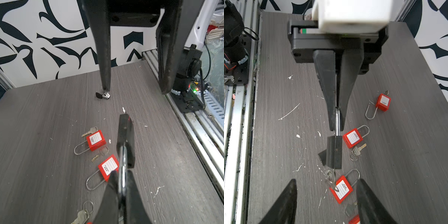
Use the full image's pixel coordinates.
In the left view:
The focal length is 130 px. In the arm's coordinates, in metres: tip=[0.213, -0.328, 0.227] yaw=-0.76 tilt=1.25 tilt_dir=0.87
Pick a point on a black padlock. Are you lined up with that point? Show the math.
Black padlock: at (126, 138)
Going straight down, the gripper lands at: (140, 215)
Error right in the image ~ 0.009 m (measured in the arm's xy plane; from this camera angle, the point appears left of the landing spot)
Error up in the image ~ 0.020 m
Image right, in the arm's axes = (cos(yaw), sin(yaw)) = (cos(-0.76), sin(-0.76)) = (0.725, -0.689)
Image up, in the arm's axes = (-sin(yaw), cos(yaw)) = (0.689, 0.725)
Move = error right * image right + error up * image up = 0.009 * (0.725, -0.689) + 0.020 * (0.689, 0.725) = (0.020, 0.008) m
Target = tip + move = (0.213, -0.328) + (0.020, 0.008) = (0.233, -0.320) m
Distance to move = sqrt(0.020**2 + 0.008**2) = 0.022 m
Lined up (within 0.02 m)? 0.022 >= 0.02, so no
